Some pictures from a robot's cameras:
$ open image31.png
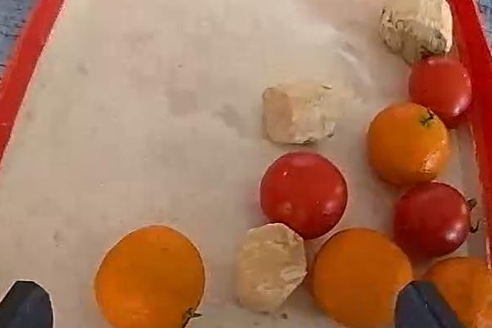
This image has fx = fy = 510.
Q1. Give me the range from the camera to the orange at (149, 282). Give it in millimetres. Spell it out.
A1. one hundred forty-four millimetres

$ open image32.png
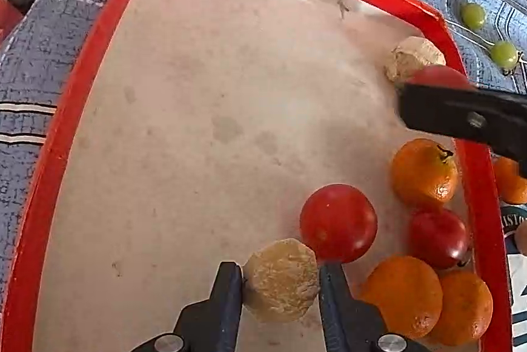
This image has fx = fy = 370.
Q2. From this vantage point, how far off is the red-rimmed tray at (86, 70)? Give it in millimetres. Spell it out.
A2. one hundred thirty-one millimetres

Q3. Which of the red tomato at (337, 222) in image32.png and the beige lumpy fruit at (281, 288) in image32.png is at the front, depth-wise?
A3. the beige lumpy fruit

